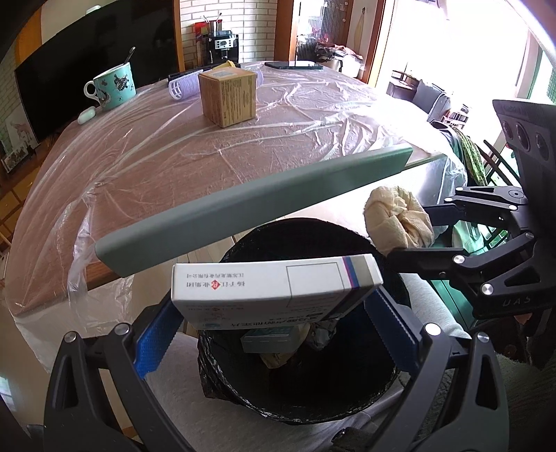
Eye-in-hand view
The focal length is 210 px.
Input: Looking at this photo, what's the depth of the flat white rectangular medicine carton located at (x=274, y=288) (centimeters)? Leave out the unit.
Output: 8.0
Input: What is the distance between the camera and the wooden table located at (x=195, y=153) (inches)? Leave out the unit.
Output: 7.1
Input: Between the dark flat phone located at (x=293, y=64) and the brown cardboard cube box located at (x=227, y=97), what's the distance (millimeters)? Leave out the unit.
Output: 360
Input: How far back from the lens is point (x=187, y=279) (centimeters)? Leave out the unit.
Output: 7.7
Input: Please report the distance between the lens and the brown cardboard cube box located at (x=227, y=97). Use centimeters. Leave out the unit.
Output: 18.3
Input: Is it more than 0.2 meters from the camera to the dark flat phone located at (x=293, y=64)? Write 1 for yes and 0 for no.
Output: 1
